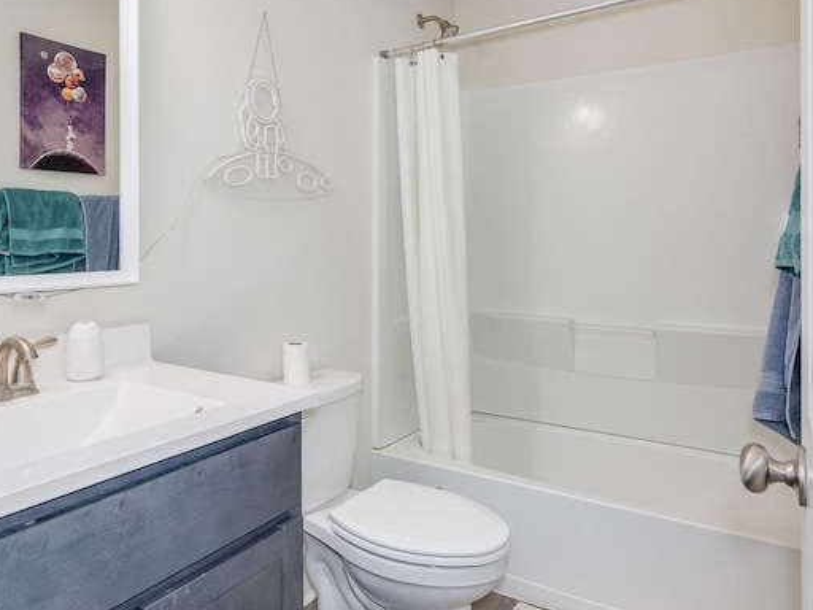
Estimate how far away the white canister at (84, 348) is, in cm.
137.7
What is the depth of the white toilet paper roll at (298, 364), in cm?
188.6
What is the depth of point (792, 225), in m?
1.341
